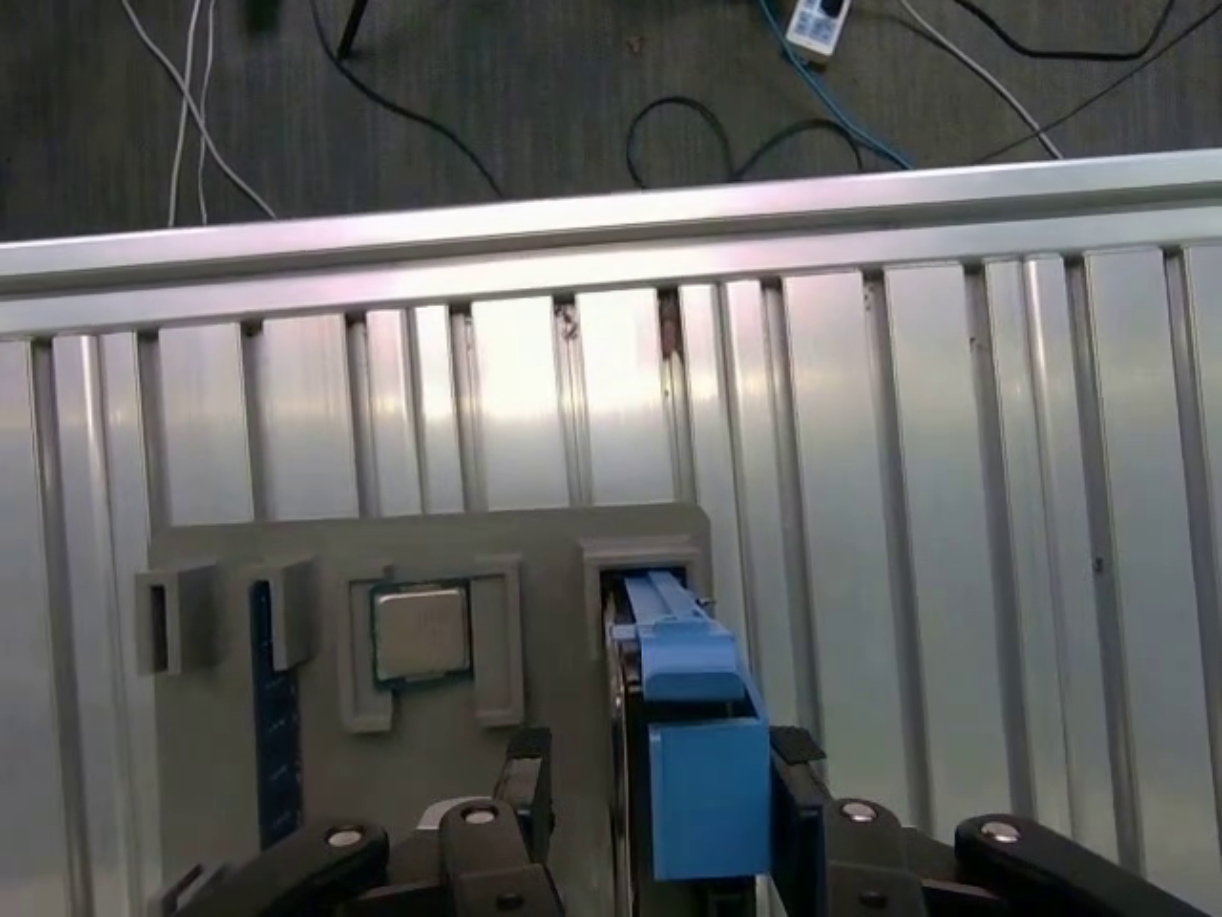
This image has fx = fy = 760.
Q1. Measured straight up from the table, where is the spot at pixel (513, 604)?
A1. Its height is 0.018 m.

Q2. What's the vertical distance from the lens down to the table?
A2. It's 0.291 m up.

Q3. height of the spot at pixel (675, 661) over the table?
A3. It's 0.157 m up.

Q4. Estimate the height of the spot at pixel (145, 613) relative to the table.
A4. It's 0.031 m up.

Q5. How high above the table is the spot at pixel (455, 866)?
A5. It's 0.192 m up.

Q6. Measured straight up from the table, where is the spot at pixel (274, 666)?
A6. It's 0.028 m up.

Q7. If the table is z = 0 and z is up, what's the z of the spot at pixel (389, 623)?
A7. Its height is 0.021 m.

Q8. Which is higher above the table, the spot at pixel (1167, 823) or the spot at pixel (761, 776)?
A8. The spot at pixel (761, 776) is higher.

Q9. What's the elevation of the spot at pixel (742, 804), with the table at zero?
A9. It's 0.161 m up.

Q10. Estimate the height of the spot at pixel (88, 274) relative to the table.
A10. It's 0.000 m up.

